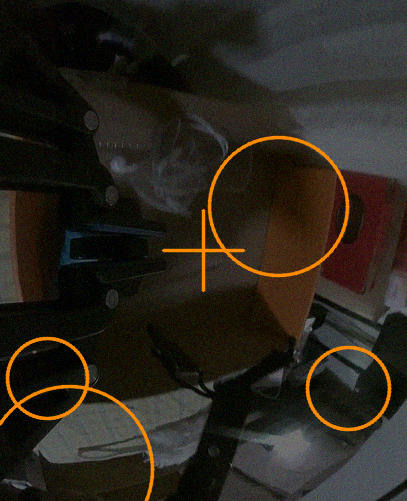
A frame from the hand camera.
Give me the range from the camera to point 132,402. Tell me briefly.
Roughly 33 cm from the viewpoint.
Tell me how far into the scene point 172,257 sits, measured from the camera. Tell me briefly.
About 27 cm.
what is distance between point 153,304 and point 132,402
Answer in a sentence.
They're about 20 cm apart.
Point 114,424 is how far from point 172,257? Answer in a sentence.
The distance is about 32 cm.
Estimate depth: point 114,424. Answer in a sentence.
That's 32 cm.
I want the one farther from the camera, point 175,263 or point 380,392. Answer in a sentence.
Point 380,392 is deeper.
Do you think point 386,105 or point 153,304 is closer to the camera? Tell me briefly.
Closer: point 386,105
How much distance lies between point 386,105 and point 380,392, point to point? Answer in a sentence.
It comes to 72 cm.
